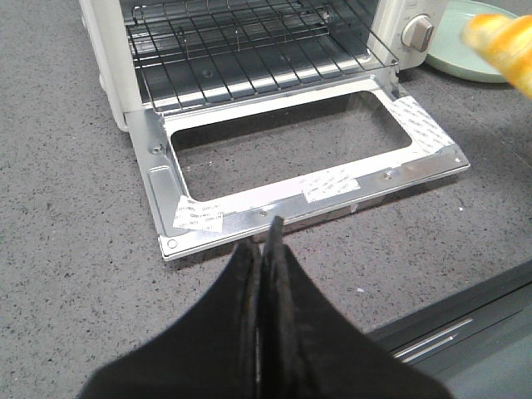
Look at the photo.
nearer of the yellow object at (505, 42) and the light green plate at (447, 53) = yellow object
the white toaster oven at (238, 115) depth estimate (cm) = 40.2
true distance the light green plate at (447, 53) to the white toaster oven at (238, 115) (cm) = 33.3
